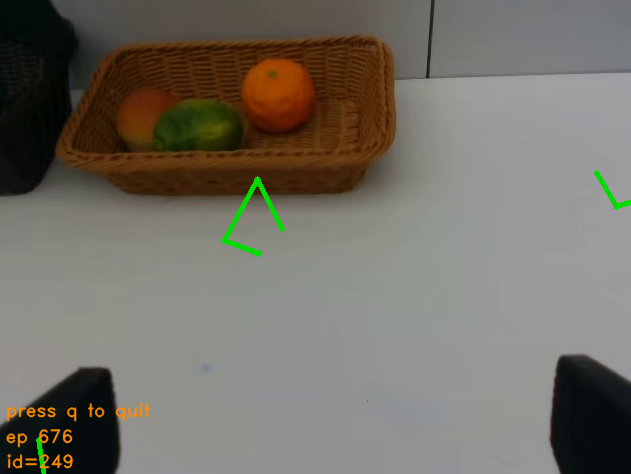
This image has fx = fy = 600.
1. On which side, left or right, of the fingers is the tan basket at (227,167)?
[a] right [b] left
[b] left
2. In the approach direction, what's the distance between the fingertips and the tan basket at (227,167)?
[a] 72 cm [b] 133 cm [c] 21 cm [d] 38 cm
[d] 38 cm
